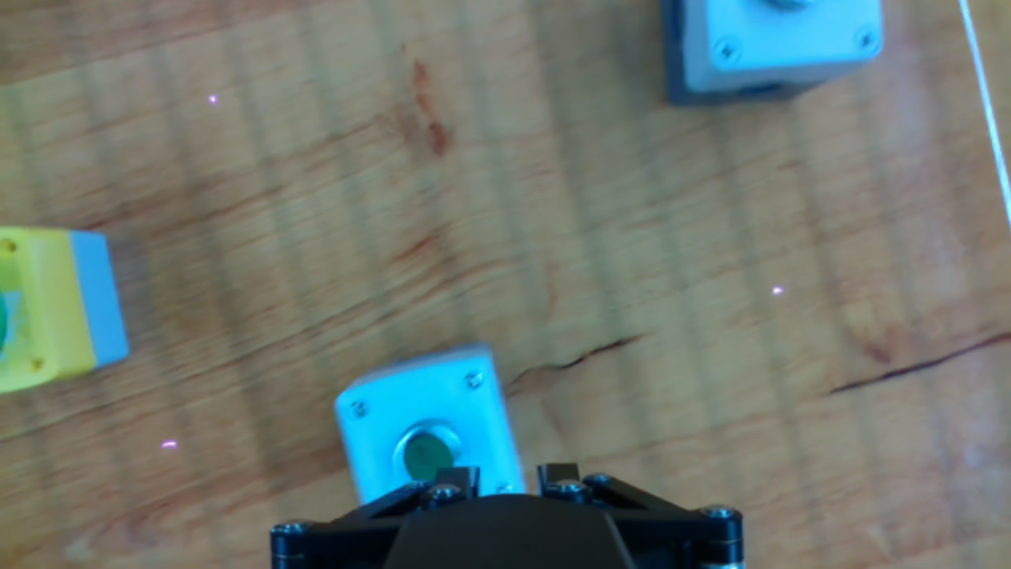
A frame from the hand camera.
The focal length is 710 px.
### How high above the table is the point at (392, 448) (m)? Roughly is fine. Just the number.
0.07

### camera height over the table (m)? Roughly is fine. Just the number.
0.39

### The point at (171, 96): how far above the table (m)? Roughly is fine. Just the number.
0.00

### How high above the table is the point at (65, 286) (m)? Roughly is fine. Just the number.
0.05

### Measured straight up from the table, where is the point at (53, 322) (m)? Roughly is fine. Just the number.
0.06

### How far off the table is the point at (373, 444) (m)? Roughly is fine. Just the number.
0.07

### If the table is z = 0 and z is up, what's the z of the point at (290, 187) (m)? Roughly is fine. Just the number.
0.00

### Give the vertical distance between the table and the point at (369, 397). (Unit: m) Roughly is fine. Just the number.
0.07

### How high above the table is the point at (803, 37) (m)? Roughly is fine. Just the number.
0.08

